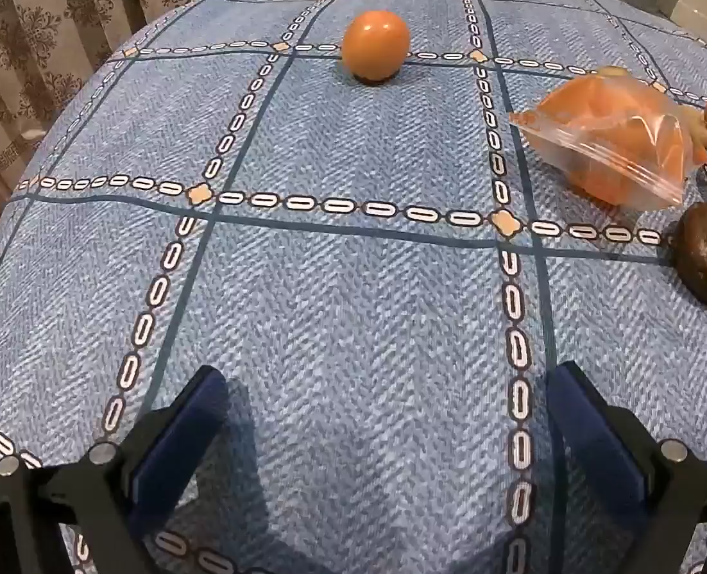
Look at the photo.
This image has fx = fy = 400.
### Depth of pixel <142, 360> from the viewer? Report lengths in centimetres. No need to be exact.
12

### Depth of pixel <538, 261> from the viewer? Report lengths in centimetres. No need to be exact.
13

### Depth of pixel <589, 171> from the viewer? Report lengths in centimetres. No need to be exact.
12

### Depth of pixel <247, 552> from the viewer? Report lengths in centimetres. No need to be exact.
9

